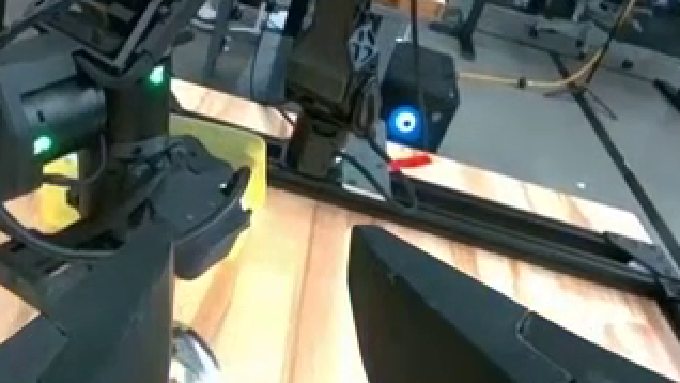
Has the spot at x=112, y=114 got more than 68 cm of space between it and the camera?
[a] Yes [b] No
[b]

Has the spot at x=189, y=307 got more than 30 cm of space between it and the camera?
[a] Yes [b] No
[a]

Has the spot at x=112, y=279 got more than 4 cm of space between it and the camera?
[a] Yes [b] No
[a]

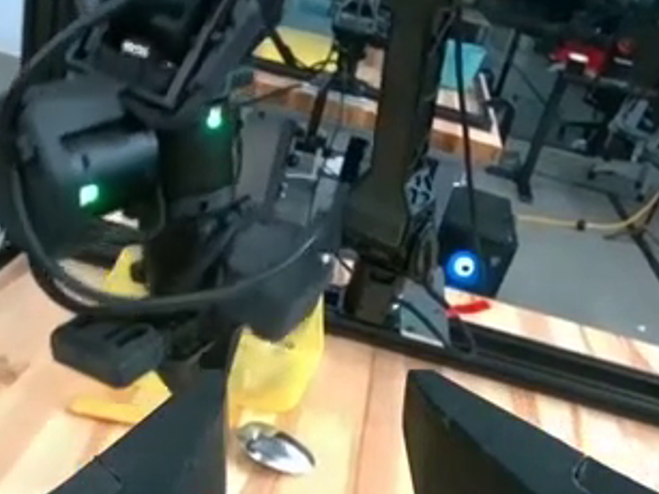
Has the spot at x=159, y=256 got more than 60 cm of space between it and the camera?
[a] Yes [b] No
[b]

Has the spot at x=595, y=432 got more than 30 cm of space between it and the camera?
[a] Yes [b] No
[a]

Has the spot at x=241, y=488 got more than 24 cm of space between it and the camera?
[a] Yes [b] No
[a]

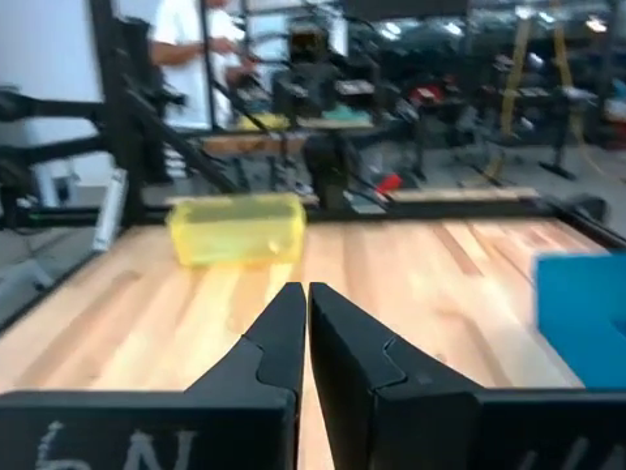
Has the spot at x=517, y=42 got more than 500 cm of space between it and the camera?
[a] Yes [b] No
[b]

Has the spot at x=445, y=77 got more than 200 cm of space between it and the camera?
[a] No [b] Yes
[b]

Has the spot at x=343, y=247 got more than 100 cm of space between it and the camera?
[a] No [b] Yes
[a]

